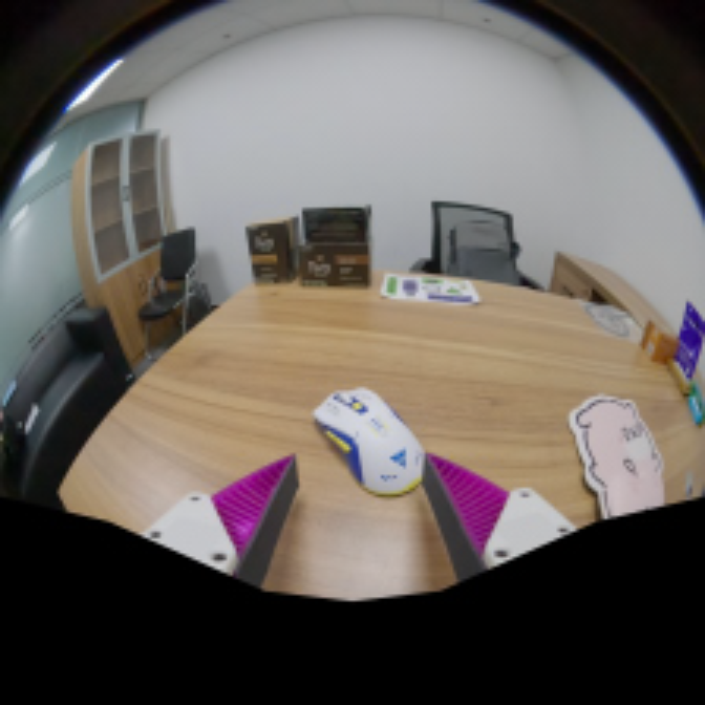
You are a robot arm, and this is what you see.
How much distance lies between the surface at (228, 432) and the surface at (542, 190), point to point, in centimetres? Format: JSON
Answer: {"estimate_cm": 195.4}
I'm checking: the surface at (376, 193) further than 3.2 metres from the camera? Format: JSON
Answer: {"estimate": false}
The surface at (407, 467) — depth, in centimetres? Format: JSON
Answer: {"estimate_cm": 20.6}
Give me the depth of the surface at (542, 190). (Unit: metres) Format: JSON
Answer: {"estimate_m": 1.175}
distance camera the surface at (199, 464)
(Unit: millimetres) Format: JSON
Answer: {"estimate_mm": 225}
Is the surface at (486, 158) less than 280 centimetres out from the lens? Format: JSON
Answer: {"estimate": true}
